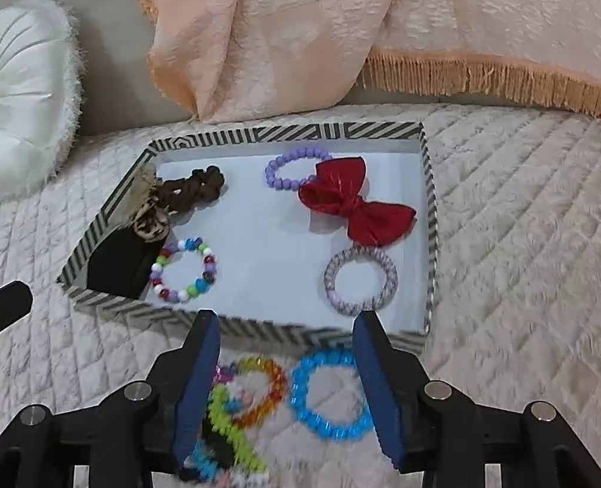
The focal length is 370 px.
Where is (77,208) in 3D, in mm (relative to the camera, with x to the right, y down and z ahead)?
(-311, -48, 441)

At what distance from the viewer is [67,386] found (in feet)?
0.833

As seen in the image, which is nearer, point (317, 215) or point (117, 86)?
point (317, 215)

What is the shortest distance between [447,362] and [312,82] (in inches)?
13.87

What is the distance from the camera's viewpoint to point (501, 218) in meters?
0.285

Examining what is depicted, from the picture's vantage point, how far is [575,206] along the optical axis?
273mm

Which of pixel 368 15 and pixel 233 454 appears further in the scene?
pixel 368 15

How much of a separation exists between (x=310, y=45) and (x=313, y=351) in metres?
0.341

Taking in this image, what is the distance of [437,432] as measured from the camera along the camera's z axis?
0.224ft

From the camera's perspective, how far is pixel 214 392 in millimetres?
215

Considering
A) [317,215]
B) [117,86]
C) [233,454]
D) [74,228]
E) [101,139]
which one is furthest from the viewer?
[101,139]

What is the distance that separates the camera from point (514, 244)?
26.6 centimetres

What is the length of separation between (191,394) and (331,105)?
0.435 meters

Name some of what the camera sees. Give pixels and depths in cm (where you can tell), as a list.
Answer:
- blue bracelet (328,395)
- multicolour bead bracelet (184,269)
- green coil (230,430): 19.9 cm
- lilac coil ring (361,281)
- striped-rim tray (242,330): 24.7 cm
- orange bracelet (257,389)

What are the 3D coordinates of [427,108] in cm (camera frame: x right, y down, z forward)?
(16.0, -16.7, 41.6)

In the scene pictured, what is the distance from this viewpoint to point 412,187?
1.074ft

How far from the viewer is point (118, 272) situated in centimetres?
28.9

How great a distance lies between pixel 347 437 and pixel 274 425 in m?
0.047
